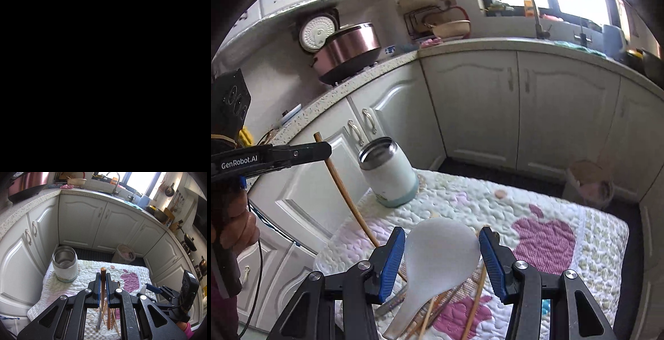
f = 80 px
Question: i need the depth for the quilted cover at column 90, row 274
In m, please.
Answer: 0.36 metres

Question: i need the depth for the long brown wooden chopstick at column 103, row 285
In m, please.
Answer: 0.12 metres

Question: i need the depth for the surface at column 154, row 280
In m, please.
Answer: 0.99 metres

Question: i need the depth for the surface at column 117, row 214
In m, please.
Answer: 0.70 metres

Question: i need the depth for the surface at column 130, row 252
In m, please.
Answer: 1.05 metres

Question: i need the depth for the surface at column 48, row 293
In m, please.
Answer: 0.24 metres

